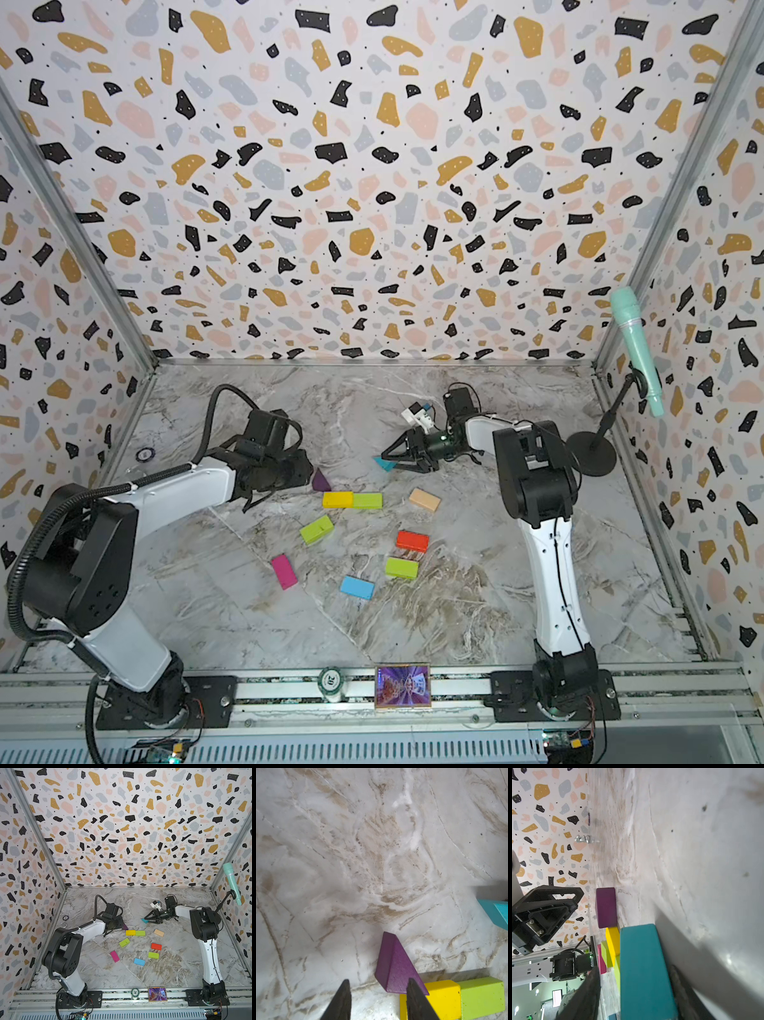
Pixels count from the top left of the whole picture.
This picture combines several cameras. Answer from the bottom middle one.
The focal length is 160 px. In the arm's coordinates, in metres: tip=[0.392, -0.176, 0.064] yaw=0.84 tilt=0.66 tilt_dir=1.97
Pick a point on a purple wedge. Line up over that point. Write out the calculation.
Purple wedge: pixel (395, 965)
Going straight down, the gripper lands at: (361, 962)
Error right in the picture ~ 0.021 m
Error up in the picture ~ 0.004 m
Picture right, in the arm's axes = (cos(yaw), sin(yaw)) = (cos(0.84), sin(0.84)) = (0.667, 0.745)
Picture up, in the arm's axes = (-sin(yaw), cos(yaw)) = (-0.745, 0.667)
Move = error right * picture right + error up * picture up = 0.021 * (0.667, 0.745) + 0.004 * (-0.745, 0.667) = (0.011, 0.018) m
Target = tip + move = (0.392, -0.176) + (0.011, 0.018) = (0.403, -0.158) m
Distance to move = sqrt(0.011**2 + 0.018**2) = 0.021 m
Lined up before the move (within 0.02 m)? 0.021 >= 0.02, so no
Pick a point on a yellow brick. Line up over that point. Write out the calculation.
Yellow brick: pixel (444, 1000)
Going straight down, the gripper lands at: (361, 962)
Error right in the picture ~ 0.078 m
Error up in the picture ~ -0.035 m
Picture right, in the arm's axes = (cos(yaw), sin(yaw)) = (cos(0.84), sin(0.84)) = (0.667, 0.745)
Picture up, in the arm's axes = (-sin(yaw), cos(yaw)) = (-0.745, 0.667)
Move = error right * picture right + error up * picture up = 0.078 * (0.667, 0.745) + (-0.035) * (-0.745, 0.667) = (0.078, 0.035) m
Target = tip + move = (0.392, -0.176) + (0.078, 0.035) = (0.470, -0.141) m
Distance to move = sqrt(0.078**2 + 0.035**2) = 0.085 m
Lined up before the move (within 0.02 m)? 0.085 >= 0.02, so no
